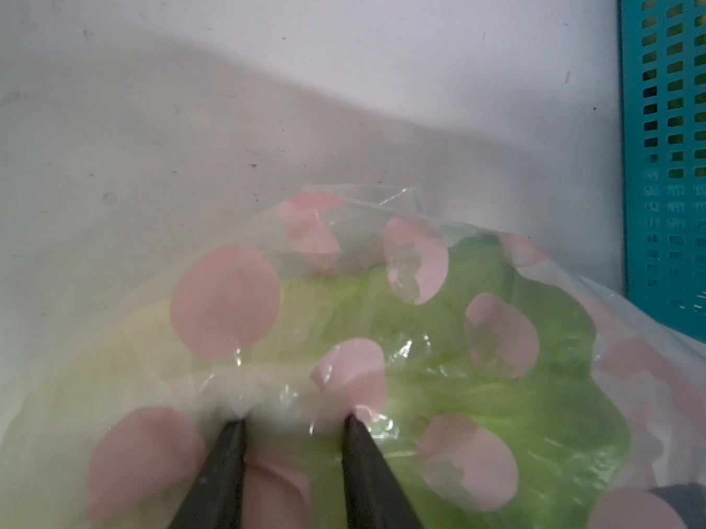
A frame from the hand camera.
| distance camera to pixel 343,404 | 4.2 in |
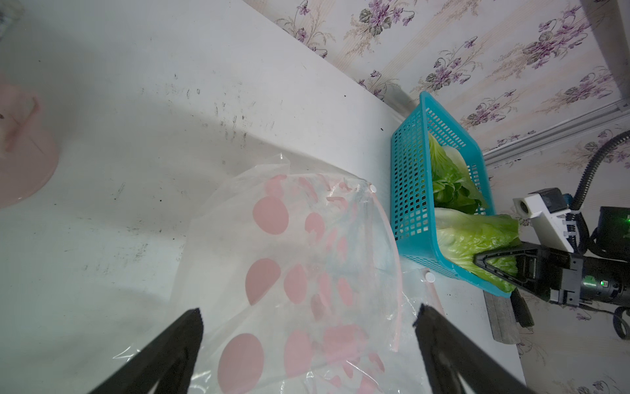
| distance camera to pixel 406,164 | 17.9 in |
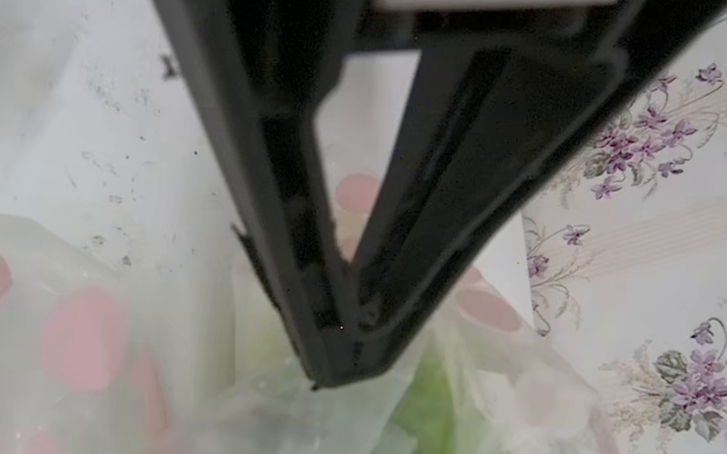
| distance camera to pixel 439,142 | 3.7 in |
